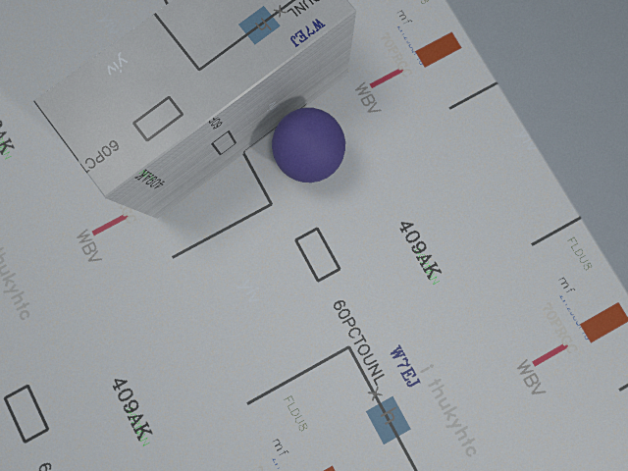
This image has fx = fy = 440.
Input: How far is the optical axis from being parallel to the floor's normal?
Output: 6 deg
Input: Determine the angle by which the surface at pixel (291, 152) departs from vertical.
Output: 53 deg
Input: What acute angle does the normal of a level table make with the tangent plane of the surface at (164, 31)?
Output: 90 deg
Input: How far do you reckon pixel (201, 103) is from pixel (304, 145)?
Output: 2.2 inches
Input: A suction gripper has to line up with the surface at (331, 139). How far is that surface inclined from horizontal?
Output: 38 deg
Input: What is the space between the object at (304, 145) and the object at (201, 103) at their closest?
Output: 0.2 inches
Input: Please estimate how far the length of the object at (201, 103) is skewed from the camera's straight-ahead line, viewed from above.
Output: 56 deg
